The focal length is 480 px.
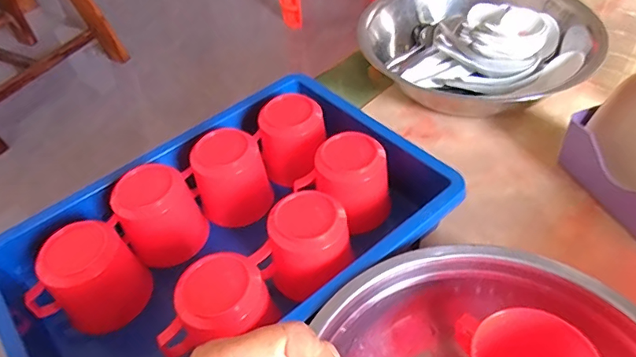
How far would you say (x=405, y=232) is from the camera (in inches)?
15.28

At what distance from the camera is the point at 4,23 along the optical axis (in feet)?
5.615

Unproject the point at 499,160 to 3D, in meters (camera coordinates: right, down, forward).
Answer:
(0.199, -0.020, 0.529)

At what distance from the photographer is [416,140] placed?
22.01 inches

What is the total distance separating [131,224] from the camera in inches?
16.41

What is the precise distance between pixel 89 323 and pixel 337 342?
8.20 inches

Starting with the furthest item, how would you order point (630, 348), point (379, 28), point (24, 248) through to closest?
point (379, 28) > point (24, 248) > point (630, 348)

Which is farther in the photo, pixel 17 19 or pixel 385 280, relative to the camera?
pixel 17 19

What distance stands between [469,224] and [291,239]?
7.60 inches

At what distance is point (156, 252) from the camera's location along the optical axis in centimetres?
44.1

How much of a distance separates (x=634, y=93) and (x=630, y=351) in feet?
0.837

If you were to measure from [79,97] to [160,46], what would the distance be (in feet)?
1.180

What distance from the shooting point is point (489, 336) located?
1.115 ft

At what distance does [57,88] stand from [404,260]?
151.1cm

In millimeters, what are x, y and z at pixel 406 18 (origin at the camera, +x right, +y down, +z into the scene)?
(122, -222, 668)

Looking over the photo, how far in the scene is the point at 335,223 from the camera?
1.251ft

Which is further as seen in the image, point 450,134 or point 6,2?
point 6,2

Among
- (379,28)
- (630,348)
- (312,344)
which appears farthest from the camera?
(379,28)

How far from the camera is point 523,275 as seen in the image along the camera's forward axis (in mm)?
362

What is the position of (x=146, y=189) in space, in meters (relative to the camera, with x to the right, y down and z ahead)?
(-0.152, 0.010, 0.428)

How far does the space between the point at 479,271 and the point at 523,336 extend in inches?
2.27

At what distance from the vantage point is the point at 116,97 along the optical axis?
1517 millimetres

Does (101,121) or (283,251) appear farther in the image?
(101,121)
